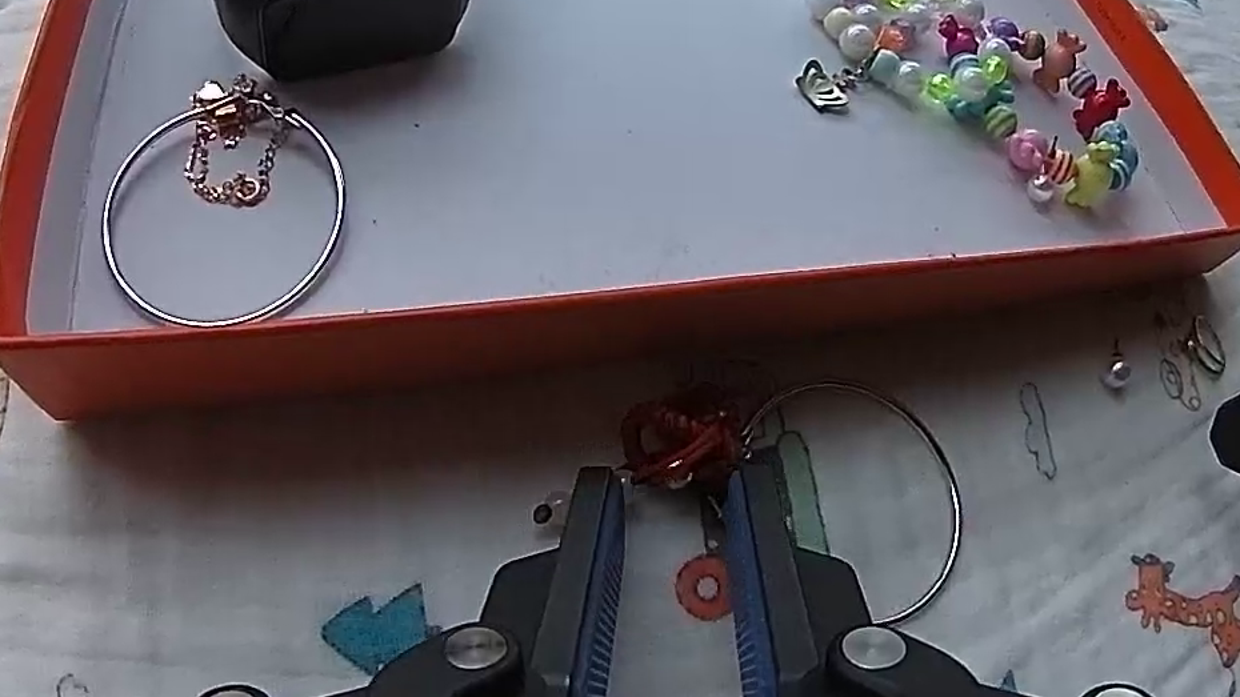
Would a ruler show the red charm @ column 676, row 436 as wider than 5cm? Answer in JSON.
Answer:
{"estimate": false}
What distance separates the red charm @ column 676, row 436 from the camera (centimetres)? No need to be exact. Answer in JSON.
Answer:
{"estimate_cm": 14}
